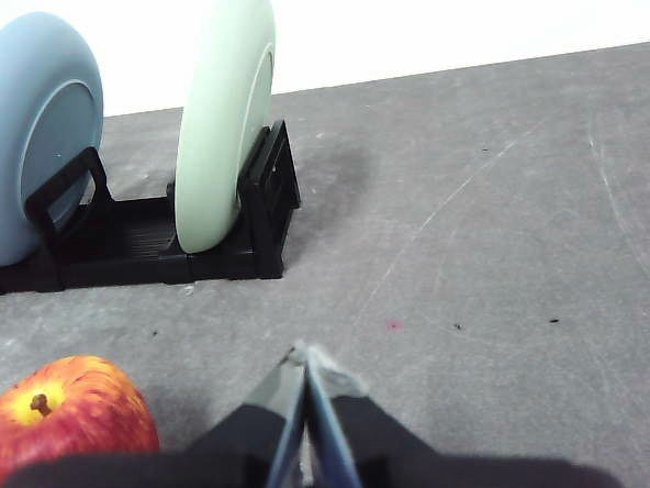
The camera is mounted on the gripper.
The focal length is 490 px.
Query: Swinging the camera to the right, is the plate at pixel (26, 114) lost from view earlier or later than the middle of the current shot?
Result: earlier
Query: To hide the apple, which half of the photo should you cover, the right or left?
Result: left
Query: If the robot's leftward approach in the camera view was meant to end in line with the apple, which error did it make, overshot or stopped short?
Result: stopped short
